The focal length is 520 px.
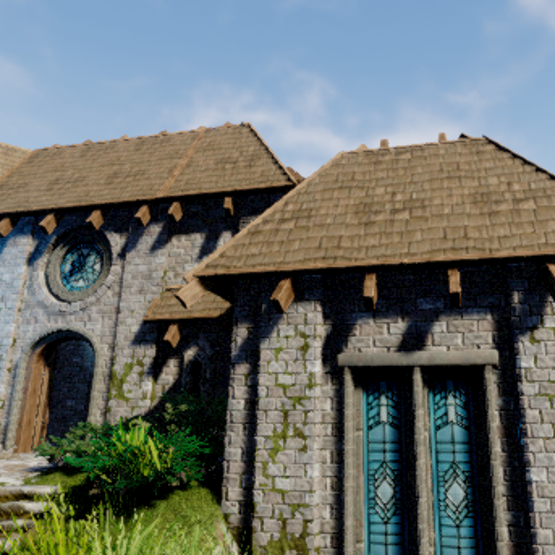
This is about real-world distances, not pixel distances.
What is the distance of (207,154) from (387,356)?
8.82 metres

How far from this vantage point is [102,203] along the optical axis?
13366mm

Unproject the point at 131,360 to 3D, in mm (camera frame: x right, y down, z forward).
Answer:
(-3266, 1901, 12305)

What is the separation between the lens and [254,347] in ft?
27.7

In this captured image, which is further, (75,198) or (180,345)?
(75,198)

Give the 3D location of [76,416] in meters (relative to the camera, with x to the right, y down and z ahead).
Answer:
(-6.76, 4.79, 18.60)

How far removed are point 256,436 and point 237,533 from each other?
1.42 metres

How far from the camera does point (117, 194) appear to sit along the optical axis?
1362 cm

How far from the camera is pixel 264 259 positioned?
8.43 metres

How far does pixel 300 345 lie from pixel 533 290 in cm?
355

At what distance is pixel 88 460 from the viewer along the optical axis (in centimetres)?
795

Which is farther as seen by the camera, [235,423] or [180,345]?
[180,345]

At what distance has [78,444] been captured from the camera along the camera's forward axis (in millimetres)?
9640

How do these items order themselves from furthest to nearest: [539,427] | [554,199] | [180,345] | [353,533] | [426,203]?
[180,345]
[426,203]
[554,199]
[353,533]
[539,427]

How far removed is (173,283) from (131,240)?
162 cm

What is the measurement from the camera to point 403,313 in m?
7.83

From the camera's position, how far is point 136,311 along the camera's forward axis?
12.6 m

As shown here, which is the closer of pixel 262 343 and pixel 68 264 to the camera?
pixel 262 343

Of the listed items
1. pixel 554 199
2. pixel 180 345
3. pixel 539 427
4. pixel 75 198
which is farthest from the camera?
pixel 75 198

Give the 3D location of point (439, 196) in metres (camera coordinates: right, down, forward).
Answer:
(2.82, -1.40, 8.71)

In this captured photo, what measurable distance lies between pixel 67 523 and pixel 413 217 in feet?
23.6

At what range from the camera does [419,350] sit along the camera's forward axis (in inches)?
299

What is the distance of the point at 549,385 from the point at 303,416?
3.51 meters
